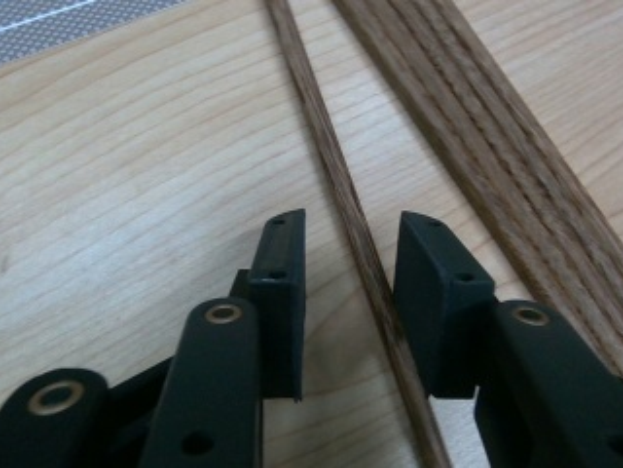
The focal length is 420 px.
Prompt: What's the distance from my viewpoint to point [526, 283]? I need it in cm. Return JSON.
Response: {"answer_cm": 11.6}

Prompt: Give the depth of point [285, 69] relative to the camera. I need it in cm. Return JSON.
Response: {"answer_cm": 13.3}

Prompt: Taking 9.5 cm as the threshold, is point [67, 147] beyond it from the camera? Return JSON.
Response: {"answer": true}

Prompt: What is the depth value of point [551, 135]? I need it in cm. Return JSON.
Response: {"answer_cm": 13.3}

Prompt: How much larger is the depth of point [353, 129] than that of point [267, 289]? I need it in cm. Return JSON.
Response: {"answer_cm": 5.5}

